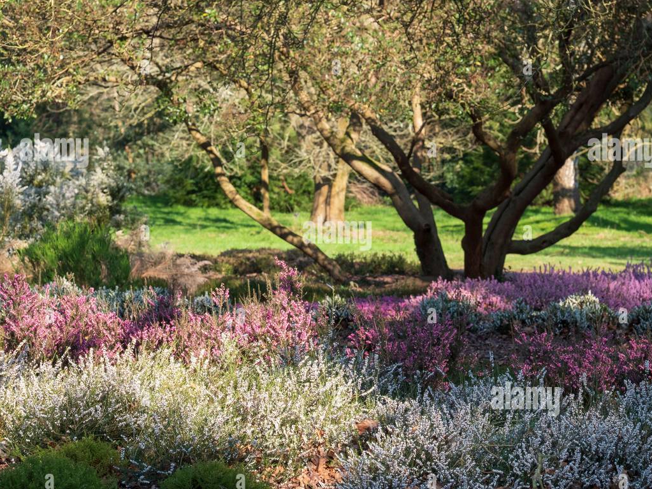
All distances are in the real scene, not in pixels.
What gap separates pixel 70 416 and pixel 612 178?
29.5 ft

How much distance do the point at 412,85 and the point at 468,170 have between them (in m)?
21.6

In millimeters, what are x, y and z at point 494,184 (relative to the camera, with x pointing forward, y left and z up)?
(11493, -2107, 747)

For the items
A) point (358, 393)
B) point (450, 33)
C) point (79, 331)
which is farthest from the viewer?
point (450, 33)

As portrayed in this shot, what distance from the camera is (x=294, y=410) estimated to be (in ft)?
17.5

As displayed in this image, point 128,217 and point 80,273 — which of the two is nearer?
point 80,273

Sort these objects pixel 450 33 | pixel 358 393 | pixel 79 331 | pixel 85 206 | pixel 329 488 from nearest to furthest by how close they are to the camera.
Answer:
1. pixel 329 488
2. pixel 358 393
3. pixel 79 331
4. pixel 450 33
5. pixel 85 206

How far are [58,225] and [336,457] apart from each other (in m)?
7.88

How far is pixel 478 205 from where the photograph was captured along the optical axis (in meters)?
11.5

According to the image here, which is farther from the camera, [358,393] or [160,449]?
[358,393]

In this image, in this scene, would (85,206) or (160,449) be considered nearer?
(160,449)

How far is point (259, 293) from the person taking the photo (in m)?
10.1

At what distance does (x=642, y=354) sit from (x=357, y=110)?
5.92 metres

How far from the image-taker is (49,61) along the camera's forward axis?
10.7 m

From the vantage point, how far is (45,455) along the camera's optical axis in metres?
4.77

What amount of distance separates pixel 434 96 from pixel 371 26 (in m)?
1.28

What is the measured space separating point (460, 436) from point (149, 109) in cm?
2256

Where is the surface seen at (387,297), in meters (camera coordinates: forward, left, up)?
(9.39, -0.62, -0.54)

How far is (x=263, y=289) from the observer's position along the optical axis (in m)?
10.7

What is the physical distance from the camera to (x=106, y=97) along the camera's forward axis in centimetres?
2599

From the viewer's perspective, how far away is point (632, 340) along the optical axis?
21.6 feet

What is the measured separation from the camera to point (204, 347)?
6.79m

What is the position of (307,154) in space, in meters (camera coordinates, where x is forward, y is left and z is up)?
(23.81, 0.47, 2.31)
